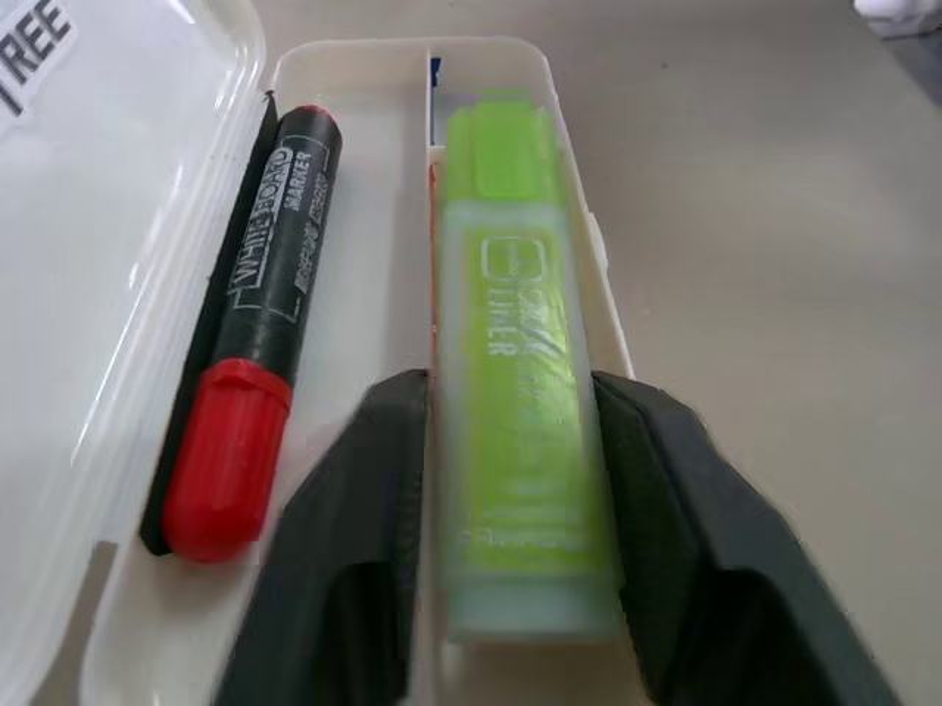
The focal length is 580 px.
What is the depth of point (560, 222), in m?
0.119
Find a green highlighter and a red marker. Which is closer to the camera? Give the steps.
Green highlighter: pixel (532, 567), depth ≈ 7.9 cm
Red marker: pixel (224, 474), depth ≈ 10.0 cm
Depths: 7.9 < 10.0
Closer: green highlighter
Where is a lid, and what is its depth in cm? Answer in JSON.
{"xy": [90, 88], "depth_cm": 11.9}
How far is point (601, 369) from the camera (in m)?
0.111
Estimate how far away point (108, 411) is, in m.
0.105
